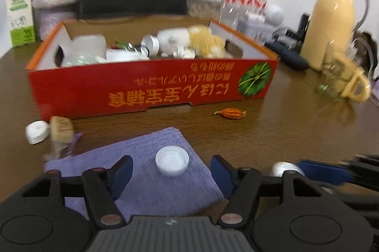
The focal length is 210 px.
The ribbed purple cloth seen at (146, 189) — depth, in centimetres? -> 16.1
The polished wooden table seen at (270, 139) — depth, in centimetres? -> 23.1
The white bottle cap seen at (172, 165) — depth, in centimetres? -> 17.2
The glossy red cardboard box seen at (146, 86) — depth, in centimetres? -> 22.7
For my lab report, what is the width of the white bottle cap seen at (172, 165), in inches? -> 1.2
